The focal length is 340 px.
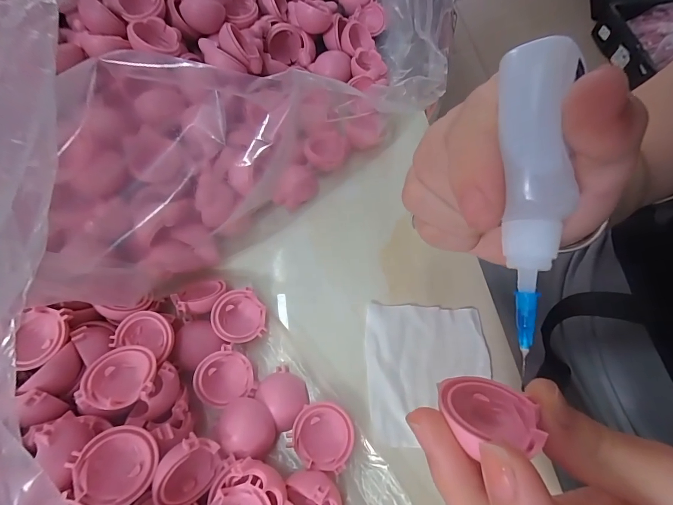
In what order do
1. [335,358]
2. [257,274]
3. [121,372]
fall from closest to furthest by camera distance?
[121,372] < [335,358] < [257,274]

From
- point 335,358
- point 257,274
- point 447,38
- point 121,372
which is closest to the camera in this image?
point 121,372

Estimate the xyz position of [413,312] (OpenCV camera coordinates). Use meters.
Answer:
(0.046, 0.036, 0.204)

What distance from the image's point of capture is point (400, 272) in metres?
0.218

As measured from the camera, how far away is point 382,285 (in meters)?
0.215

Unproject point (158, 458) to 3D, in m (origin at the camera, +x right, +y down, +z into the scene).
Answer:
(-0.077, 0.089, 0.149)

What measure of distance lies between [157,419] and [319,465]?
8.1cm

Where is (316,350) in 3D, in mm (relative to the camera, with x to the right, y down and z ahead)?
(-11, 57, 199)

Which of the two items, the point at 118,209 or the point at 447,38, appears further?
the point at 447,38

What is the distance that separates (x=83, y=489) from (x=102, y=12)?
0.264m

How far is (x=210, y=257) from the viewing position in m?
0.204

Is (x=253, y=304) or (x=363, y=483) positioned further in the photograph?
(x=253, y=304)

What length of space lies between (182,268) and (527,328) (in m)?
0.172

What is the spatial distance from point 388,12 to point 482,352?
0.923ft

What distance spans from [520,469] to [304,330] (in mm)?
139

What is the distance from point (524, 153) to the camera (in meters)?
0.101

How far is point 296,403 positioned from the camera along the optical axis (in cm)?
18.0

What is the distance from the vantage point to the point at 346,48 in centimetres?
27.8

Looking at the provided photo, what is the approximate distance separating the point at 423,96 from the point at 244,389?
0.735 ft

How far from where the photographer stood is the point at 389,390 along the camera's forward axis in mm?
186

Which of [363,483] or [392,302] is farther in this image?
[392,302]

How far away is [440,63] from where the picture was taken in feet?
0.857

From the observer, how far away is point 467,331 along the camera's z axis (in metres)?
0.198
